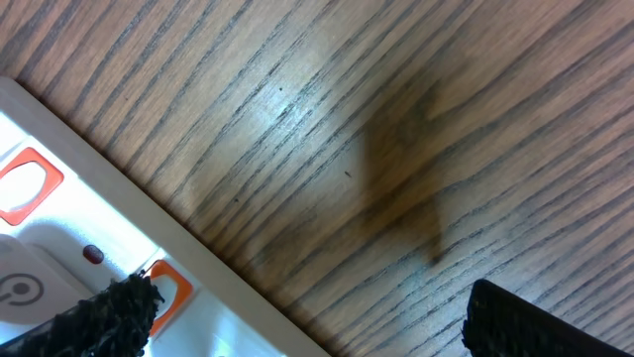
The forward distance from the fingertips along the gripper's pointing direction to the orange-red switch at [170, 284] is 0.006 metres.
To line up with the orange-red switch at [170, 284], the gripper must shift left.
